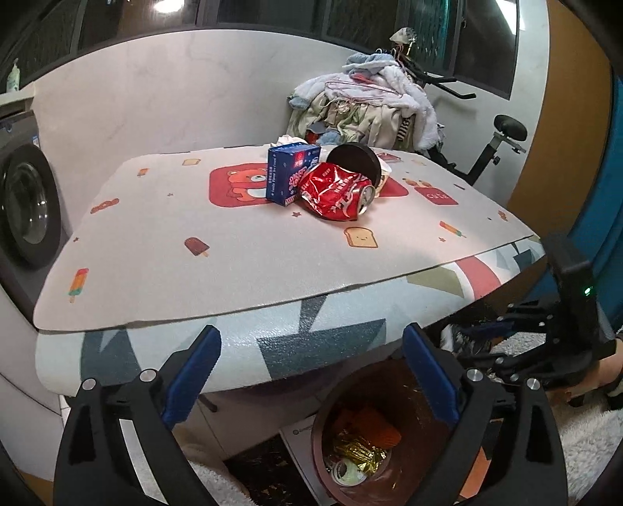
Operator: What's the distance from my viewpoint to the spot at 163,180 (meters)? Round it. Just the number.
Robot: 0.38
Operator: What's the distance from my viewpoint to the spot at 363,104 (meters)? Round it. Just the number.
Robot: 0.92
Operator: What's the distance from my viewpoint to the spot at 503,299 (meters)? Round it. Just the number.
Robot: 0.82
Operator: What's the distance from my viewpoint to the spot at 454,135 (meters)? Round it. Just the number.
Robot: 1.23
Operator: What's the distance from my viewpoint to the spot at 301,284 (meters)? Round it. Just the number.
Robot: 0.23
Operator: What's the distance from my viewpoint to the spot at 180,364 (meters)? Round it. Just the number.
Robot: 0.08
